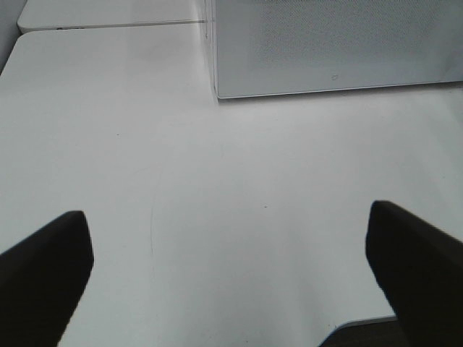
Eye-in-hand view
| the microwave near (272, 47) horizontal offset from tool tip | Right 6 centimetres |
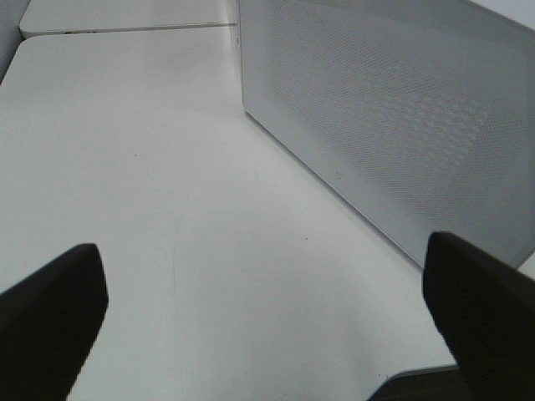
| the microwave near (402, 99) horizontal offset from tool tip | Right 11 centimetres |
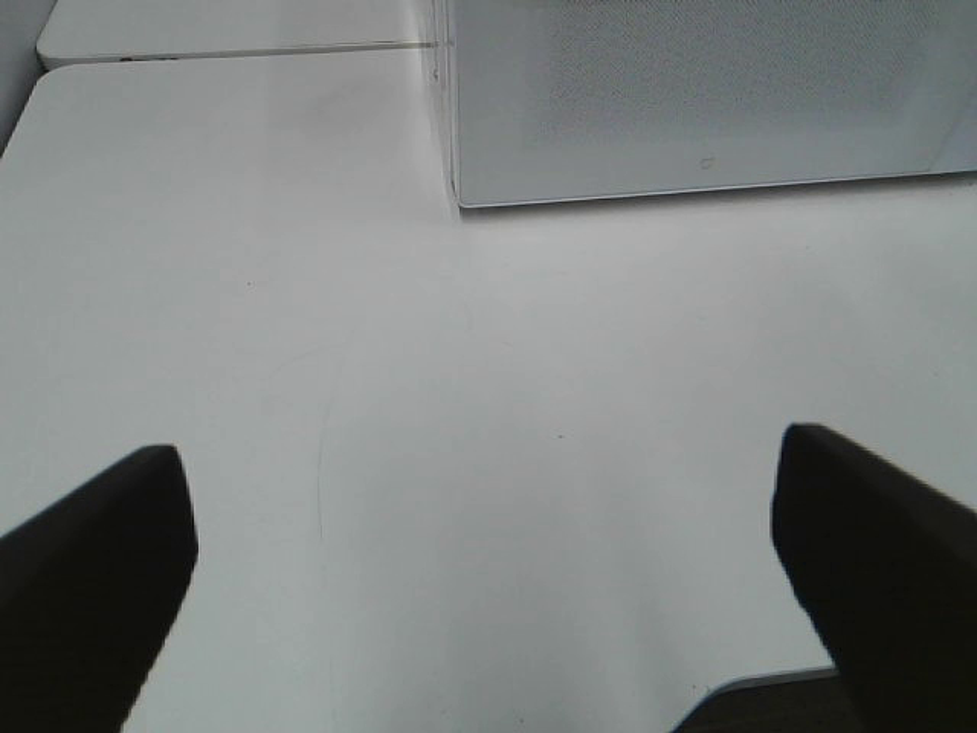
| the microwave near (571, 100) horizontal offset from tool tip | Right 6 centimetres |
